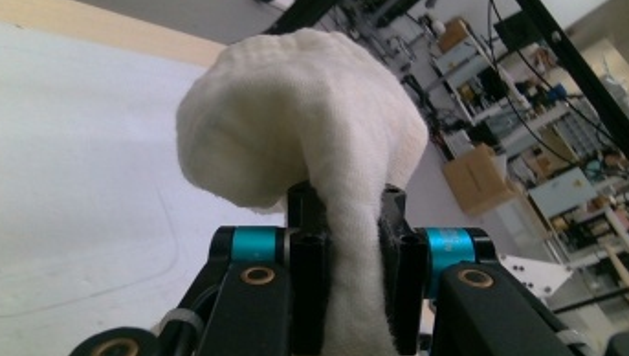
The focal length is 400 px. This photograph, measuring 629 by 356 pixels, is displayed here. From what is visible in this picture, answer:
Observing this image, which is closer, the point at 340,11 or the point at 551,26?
the point at 551,26

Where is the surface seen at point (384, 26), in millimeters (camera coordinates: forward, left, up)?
(3730, -637, 1388)

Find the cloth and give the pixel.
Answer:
(310,131)

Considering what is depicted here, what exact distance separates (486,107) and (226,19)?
9.299 ft

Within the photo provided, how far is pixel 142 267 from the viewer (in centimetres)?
28.9

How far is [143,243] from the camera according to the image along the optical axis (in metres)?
0.300

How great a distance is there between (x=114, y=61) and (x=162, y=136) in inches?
3.38

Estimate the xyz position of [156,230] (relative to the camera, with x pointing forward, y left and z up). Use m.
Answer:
(0.314, 0.127, -0.042)

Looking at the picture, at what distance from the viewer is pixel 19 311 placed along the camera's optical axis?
220 millimetres

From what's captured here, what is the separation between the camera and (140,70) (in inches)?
15.47

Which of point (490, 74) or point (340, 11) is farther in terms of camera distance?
point (490, 74)

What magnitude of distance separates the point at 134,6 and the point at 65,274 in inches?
59.13

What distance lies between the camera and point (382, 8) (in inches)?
137.71

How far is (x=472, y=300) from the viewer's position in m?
0.065

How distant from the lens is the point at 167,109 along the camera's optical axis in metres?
0.393

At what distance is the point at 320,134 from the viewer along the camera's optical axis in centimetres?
9.6

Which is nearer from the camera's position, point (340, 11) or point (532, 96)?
point (340, 11)

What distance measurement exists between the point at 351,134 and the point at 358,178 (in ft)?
0.036
